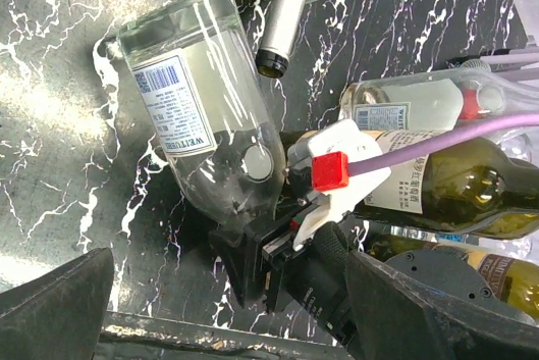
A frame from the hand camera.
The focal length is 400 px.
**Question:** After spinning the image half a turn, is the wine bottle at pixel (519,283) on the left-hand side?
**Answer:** yes

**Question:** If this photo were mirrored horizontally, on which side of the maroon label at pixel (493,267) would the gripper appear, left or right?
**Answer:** right

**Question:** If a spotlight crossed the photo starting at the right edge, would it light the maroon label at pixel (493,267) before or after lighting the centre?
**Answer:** before

